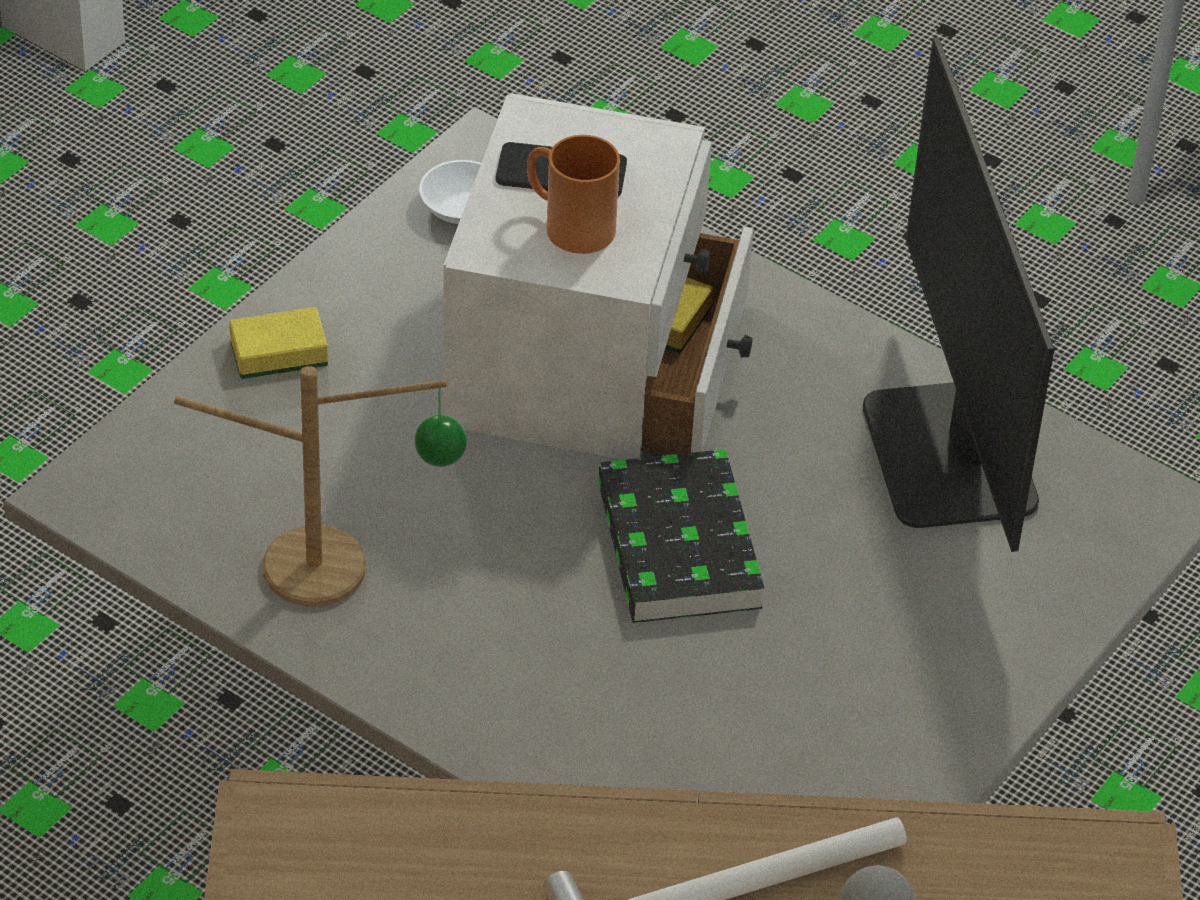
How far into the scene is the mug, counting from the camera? 4.02 m, roughly.
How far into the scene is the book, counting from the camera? 4.09 m, roughly.
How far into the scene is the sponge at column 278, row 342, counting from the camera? 4.28 m, roughly.
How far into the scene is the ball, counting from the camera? 3.86 m, roughly.
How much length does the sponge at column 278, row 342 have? around 0.11 m
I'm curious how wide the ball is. Just about 0.06 m.
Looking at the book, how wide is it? I'd estimate 0.16 m.
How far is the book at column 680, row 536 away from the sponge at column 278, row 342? That's roughly 0.56 m.
